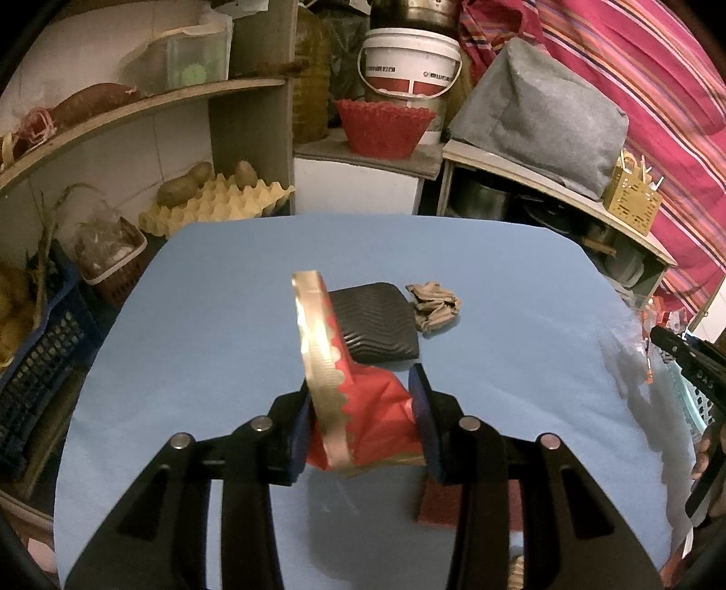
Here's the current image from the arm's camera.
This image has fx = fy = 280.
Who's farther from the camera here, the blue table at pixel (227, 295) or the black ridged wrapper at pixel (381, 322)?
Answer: blue table
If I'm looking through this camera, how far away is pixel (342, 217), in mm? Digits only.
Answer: 390
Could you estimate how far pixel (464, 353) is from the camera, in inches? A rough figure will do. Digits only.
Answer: 9
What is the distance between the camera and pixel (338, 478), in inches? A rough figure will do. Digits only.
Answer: 6
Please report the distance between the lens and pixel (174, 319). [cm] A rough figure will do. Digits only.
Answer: 24
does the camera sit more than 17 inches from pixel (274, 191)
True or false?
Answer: True.
